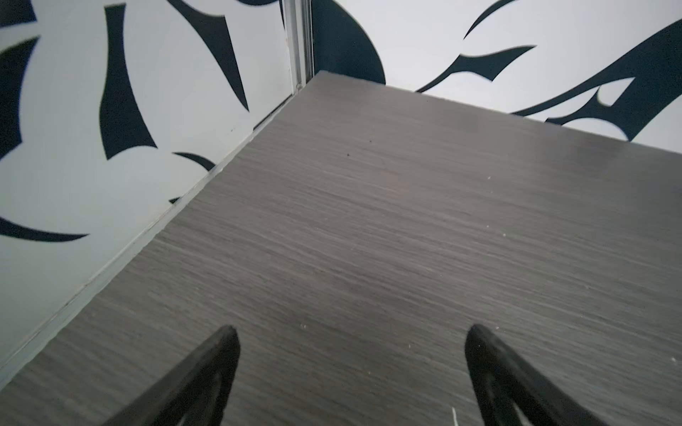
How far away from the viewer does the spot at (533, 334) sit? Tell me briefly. The range from the camera to the spot at (533, 334) is 16.7 cm.
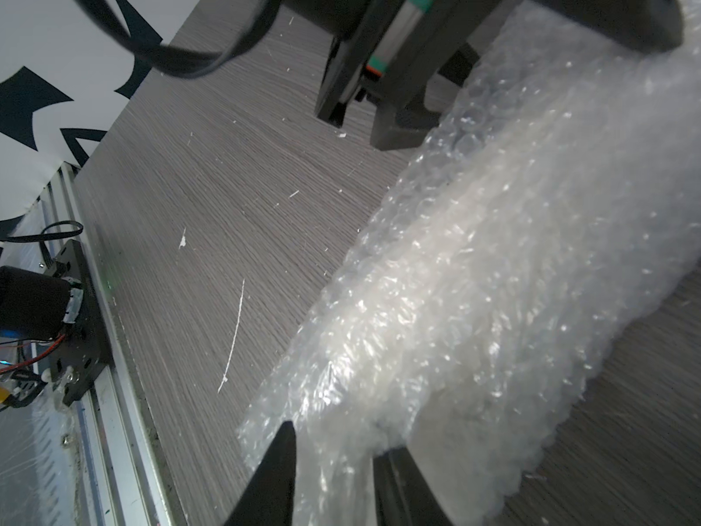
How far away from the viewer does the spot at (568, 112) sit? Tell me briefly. The range from the camera to the spot at (568, 112) is 9.9 cm.
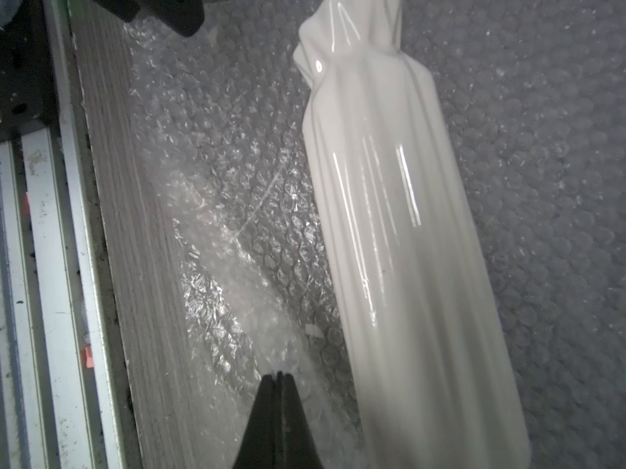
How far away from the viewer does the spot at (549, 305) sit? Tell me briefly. The range from the camera to the spot at (549, 305) is 14.7 cm.
